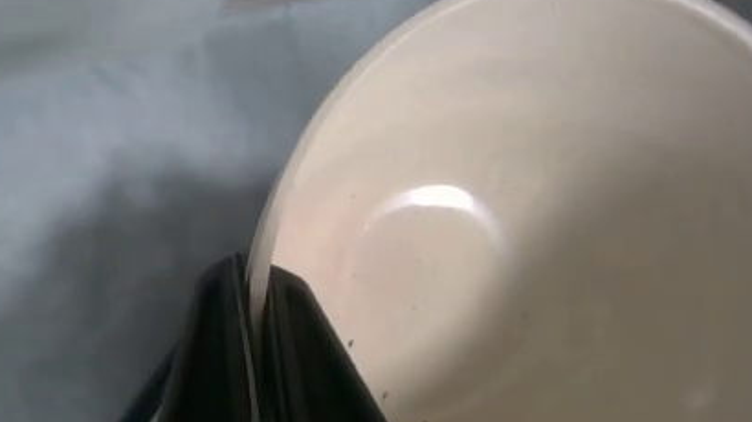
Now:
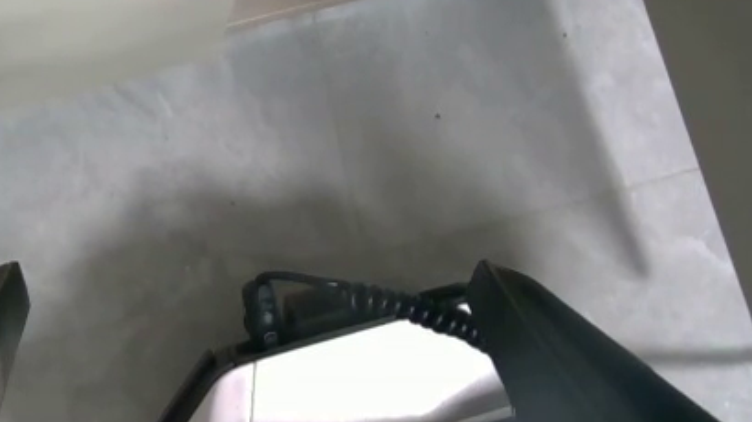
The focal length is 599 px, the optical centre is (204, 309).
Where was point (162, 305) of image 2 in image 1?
[130, 285]
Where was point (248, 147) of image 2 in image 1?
[220, 133]
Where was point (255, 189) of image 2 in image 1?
[225, 175]
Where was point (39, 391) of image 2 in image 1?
[4, 368]
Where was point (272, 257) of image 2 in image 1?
[239, 242]
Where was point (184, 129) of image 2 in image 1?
[158, 111]
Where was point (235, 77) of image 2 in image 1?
[210, 63]
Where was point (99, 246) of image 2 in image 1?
[70, 225]
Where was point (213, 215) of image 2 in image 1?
[184, 198]
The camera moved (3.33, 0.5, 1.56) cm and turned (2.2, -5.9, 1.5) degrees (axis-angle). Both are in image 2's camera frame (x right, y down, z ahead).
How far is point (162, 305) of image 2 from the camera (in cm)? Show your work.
Match in image 1: (130, 285)
Lens distortion: small
Without the rotation = (130, 285) rotated by (-2.2, 5.9, -1.5) degrees = (192, 309)
Shift in x = 192 - 162 = 30 px
Pixels from centre = 192 - 204 = -12 px
Depth = (focal length * move right - pixels from centre * move ahead) / shift = (599 * 3.33 - (-12) * 1.56) / 30 = (1994.67 - (-18.72)) / 30 = 2013.39 / 30 = 67.1 cm
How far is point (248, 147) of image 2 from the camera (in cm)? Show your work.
Match in image 1: (220, 133)
Lens distortion: small
Without the rotation = (220, 133) rotated by (-2.2, 5.9, -1.5) degrees = (277, 155)
Shift in x = 277 - 248 = 29 px
Pixels from centre = 277 - 204 = 73 px
Depth = (focal length * move right - pixels from centre * move ahead) / shift = (599 * 3.33 - 73 * 1.56) / 29 = (1994.67 - 113.88) / 29 = 1880.79 / 29 = 64.9 cm
